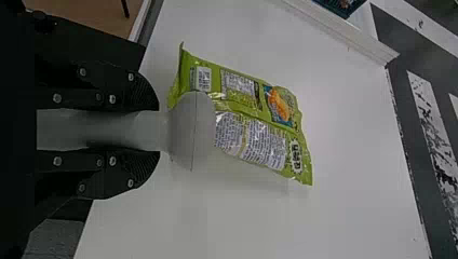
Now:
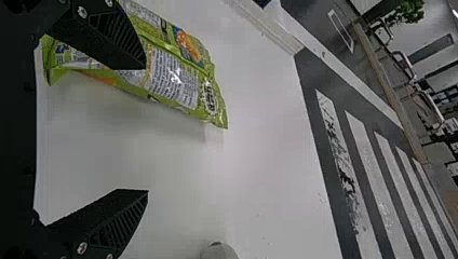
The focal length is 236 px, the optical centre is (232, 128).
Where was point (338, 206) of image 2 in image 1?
[433, 210]
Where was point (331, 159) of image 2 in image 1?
[425, 154]
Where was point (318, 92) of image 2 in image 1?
[410, 74]
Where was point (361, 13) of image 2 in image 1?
out of view
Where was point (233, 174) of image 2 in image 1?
[324, 221]
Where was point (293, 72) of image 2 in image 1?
[385, 88]
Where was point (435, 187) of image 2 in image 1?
out of view
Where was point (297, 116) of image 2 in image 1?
[390, 142]
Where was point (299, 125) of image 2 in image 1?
[392, 154]
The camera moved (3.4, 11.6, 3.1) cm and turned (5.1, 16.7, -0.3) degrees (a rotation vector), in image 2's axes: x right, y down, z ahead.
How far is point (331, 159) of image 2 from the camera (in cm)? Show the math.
Same point in image 1: (425, 154)
Lens distortion: small
Without the rotation = (425, 154) rotated by (-5.1, -16.7, 0.3) degrees = (332, 170)
Disparity in y = 170 − 159 = 11 px
Pixels from centre = 170 − 128 = 42 px
Depth = (focal length × move down − pixels from centre × move ahead) ÷ disparity = (236 × 11.6 − 42 × 3.1) ÷ 11 = (2737.6 − 130.2) ÷ 11 = 2607.4 ÷ 11 = 237.0 cm
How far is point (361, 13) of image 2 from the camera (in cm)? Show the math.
Same point in image 1: out of view, so can't triangulate
Estimated depth ≈ 950.2 cm
